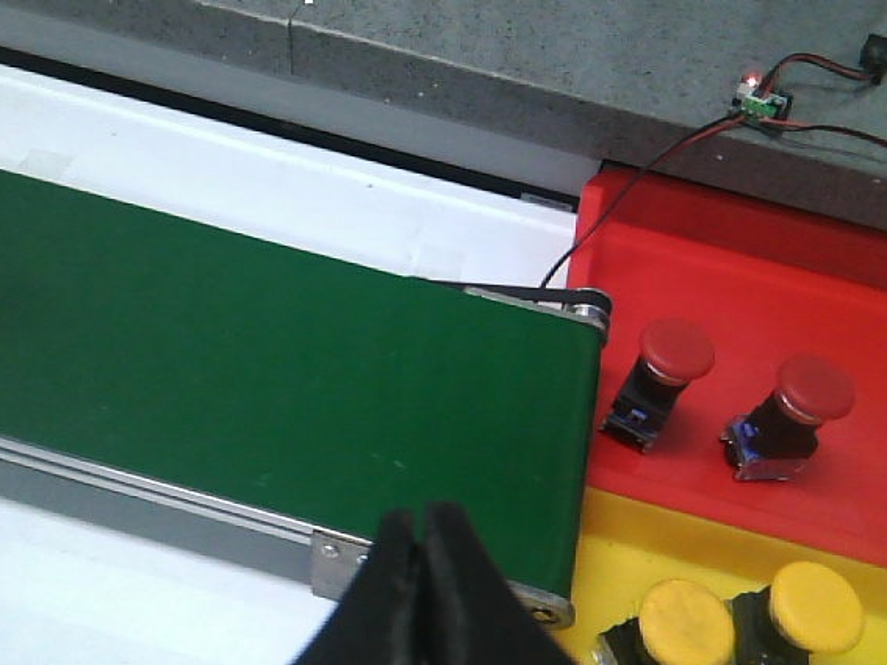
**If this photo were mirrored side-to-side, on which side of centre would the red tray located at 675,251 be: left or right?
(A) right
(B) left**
(B)

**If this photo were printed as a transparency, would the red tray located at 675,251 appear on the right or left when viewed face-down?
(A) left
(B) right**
(A)

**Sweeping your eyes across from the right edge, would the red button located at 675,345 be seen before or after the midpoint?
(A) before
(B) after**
(A)

